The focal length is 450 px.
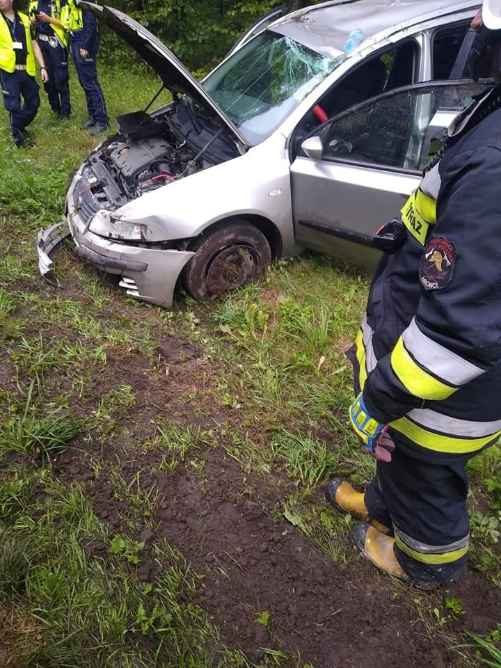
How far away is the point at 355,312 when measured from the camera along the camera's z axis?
10.1 feet

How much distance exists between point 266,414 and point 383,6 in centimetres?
311

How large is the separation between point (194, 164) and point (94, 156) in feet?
3.62

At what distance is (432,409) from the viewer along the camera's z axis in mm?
1285

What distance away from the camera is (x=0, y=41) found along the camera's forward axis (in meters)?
5.10

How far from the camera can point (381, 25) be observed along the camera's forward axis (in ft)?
9.86

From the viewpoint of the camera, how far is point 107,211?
9.37ft

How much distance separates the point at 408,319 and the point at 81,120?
21.2 feet

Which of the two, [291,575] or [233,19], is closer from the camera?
[291,575]

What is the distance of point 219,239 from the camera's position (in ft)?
9.62

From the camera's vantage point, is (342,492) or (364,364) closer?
(364,364)

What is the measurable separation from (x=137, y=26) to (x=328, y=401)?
2.39 metres

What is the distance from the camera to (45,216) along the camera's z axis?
3.91 metres

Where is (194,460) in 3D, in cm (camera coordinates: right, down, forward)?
(-27, 60, 218)

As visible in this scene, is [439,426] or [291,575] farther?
[291,575]

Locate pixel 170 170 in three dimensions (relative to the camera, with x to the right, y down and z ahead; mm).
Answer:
(-560, -1152, 3195)

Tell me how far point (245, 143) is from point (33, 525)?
2.40m

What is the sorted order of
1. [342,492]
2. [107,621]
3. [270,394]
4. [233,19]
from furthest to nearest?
[233,19] > [270,394] > [342,492] > [107,621]

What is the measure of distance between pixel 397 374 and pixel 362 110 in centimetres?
217

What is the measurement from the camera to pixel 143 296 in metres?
2.98

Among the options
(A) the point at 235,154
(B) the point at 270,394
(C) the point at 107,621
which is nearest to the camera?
(C) the point at 107,621

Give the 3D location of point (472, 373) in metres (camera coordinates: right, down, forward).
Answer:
(0.52, 0.09, 1.05)

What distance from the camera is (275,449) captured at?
226cm
